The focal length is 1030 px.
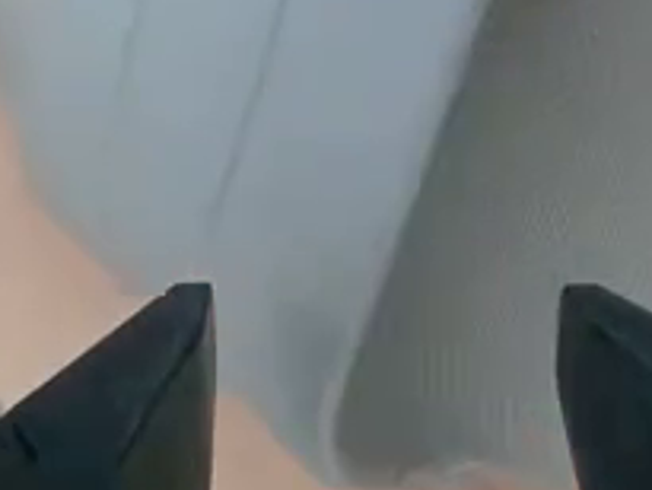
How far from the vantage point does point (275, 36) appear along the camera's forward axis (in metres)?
0.136

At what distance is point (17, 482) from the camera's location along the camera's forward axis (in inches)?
2.55

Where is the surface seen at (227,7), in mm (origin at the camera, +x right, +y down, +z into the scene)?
(-13, -32, 139)

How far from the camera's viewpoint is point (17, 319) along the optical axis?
0.222 meters

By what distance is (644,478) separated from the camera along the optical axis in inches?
3.55

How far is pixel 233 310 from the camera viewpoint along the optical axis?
0.149 metres

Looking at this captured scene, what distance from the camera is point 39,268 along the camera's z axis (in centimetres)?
21.7

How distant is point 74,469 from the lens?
0.066 meters

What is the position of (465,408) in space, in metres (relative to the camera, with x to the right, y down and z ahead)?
(0.022, 0.025, 0.165)

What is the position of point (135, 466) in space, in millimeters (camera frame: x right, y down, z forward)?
(-12, 14, 69)

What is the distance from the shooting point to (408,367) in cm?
16.3

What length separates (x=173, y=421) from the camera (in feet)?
0.259
